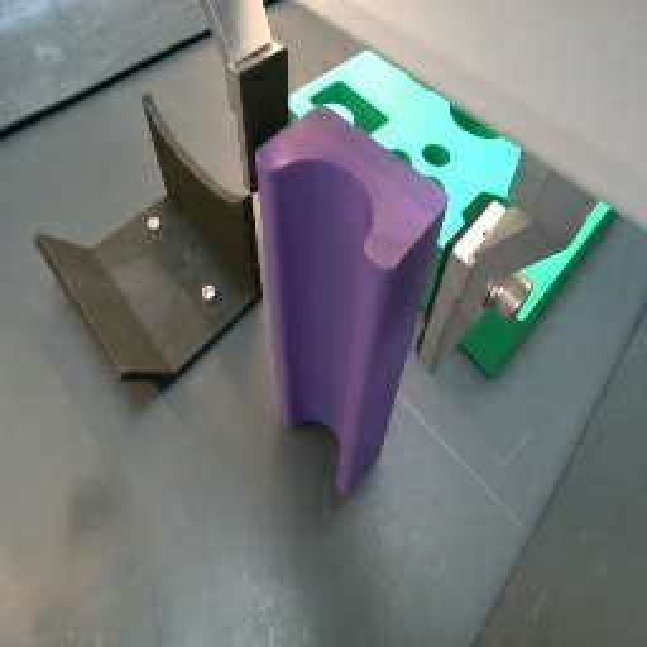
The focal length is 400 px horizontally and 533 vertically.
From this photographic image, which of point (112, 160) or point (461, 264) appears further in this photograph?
point (112, 160)

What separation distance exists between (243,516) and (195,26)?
43.7cm

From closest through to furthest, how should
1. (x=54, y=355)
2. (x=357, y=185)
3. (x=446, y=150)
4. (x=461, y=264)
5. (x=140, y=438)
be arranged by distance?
(x=461, y=264), (x=357, y=185), (x=140, y=438), (x=54, y=355), (x=446, y=150)

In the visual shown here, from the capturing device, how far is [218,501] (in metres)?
0.231

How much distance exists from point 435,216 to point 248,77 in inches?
2.89

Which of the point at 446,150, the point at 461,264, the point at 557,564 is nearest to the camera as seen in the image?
the point at 461,264

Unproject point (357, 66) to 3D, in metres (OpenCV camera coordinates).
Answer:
(0.038, -0.177, 0.358)

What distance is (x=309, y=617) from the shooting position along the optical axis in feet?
0.671

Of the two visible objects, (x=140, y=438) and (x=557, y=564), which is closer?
(x=557, y=564)

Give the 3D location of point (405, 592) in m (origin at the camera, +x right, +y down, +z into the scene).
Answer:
(0.048, 0.107, 0.211)

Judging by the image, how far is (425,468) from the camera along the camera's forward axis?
0.242 meters

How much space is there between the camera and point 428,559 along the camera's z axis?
21.9 cm

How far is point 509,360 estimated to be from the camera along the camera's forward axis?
0.279 meters

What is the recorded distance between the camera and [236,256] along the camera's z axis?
285mm

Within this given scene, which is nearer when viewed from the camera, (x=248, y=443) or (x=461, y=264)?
(x=461, y=264)

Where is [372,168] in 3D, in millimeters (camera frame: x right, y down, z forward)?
(19, -40, 133)

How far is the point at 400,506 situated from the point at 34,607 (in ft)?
0.656

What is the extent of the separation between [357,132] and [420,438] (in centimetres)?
16.0

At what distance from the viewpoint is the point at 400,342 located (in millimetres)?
158

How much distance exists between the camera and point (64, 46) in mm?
402

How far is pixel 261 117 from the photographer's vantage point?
0.484 feet

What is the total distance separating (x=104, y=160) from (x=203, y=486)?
0.875ft

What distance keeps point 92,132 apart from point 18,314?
0.171 m
